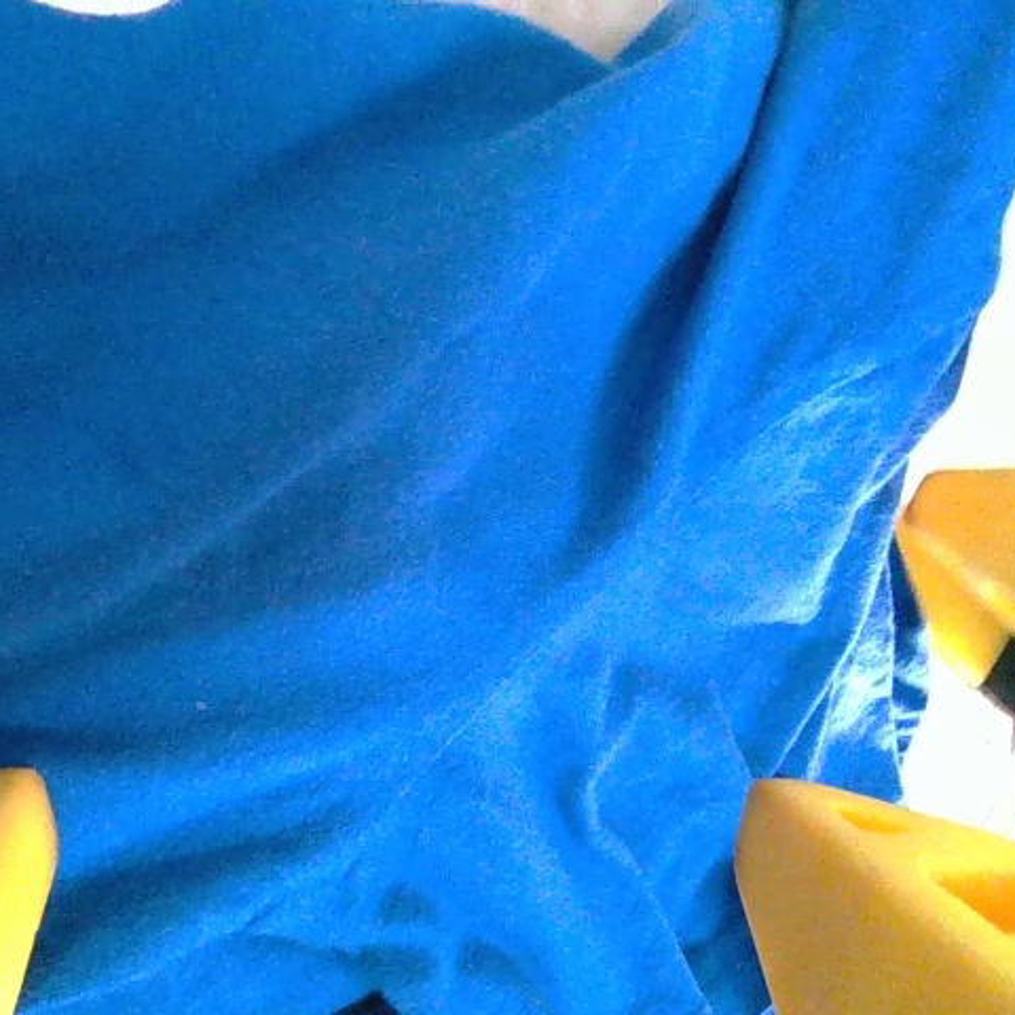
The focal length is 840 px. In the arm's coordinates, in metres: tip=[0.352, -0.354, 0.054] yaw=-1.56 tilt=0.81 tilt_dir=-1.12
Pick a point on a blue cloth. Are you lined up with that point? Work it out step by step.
Blue cloth: at (343, 432)
Going straight down, the gripper lands at: (298, 766)
Gap right in the image ≈ 0.007 m
Gap up in the image ≈ 0.043 m
Image right, in the arm's axes = (cos(yaw), sin(yaw)) = (cos(-1.56), sin(-1.56)) = (0.011, -1.000)
Image up, in the arm's axes = (-sin(yaw), cos(yaw)) = (1.000, 0.011)
Move = gap right · image right + gap up · image up = 0.007 · (0.011, -1.000) + 0.043 · (1.000, 0.011) = (0.043, -0.007) m
New position = tip + move = (0.352, -0.354) + (0.043, -0.007) = (0.395, -0.361) m
Distance to move = √(0.043² + (-0.007)²) = 0.044 m
Lined up (within 0.02 m)? 0.044 ≥ 0.02, so no
